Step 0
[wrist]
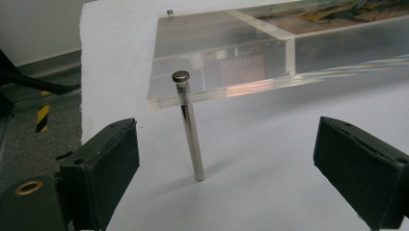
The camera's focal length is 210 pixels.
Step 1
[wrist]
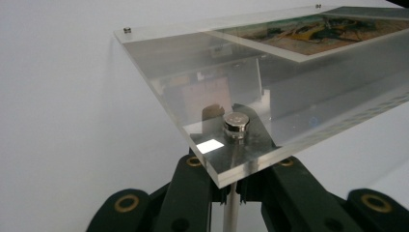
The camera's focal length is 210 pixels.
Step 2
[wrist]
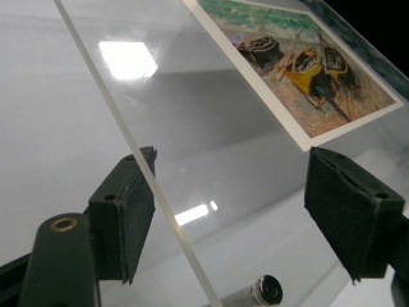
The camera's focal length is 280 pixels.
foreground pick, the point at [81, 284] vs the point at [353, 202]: the point at [81, 284]
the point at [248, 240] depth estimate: 162 millimeters
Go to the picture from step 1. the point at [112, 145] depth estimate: 147 millimeters
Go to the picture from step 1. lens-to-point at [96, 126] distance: 156 millimeters
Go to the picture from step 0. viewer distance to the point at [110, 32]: 276 millimeters
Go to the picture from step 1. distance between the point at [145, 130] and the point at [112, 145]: 25 millimeters
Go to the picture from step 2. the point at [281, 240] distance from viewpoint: 170 millimeters
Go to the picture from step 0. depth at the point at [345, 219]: 112 millimeters
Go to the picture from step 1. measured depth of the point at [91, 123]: 158 millimeters
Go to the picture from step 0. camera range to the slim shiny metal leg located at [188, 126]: 110 millimeters
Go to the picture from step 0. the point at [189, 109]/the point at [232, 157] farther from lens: the point at [232, 157]
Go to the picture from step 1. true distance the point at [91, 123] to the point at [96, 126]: 5 millimeters
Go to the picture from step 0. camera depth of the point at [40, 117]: 1070 millimeters
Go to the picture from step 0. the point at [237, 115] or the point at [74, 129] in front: the point at [237, 115]
